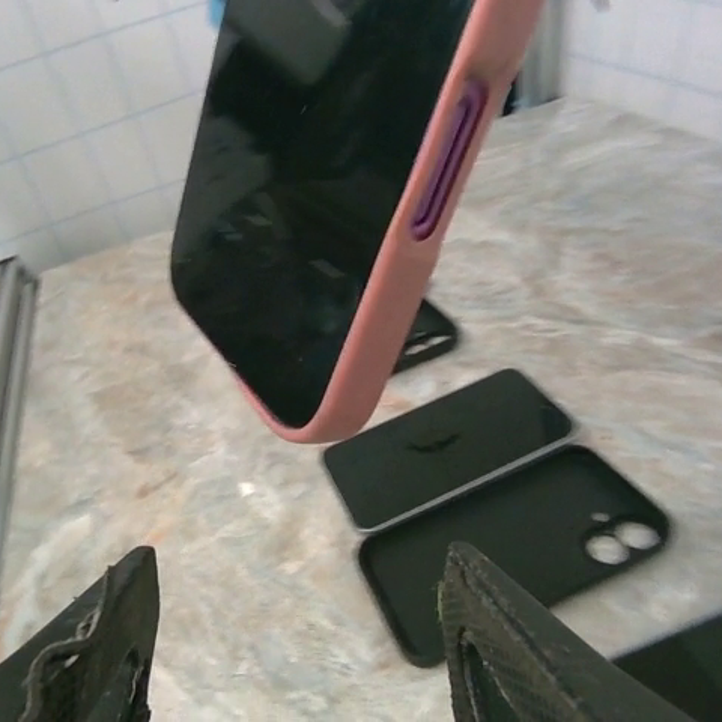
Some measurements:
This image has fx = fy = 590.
Operator: If every pixel's x were replaced by width minus x, which side would the case located at 533,519 land on, left or right?
Robot: Left.
Operator: Which side, left or right, should the arm veer to avoid clipping the case located at 533,519?
Robot: Left.
